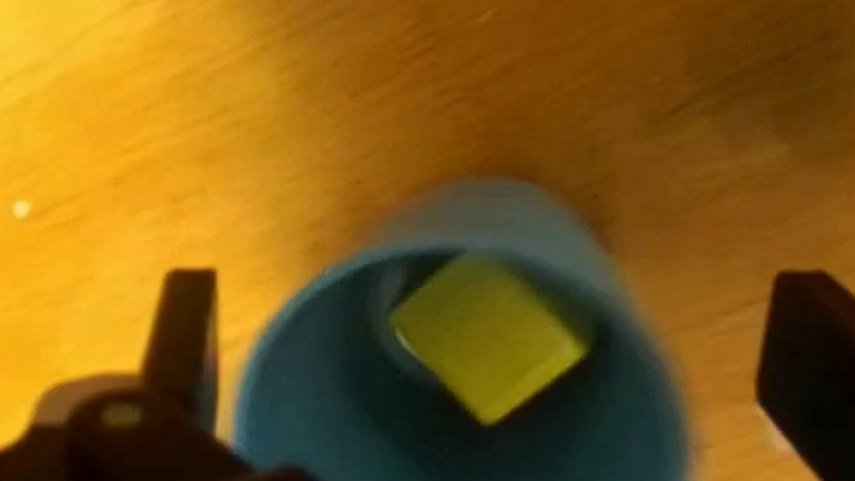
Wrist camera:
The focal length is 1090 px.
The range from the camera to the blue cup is 249 millimetres.
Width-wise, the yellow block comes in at 36 millimetres.
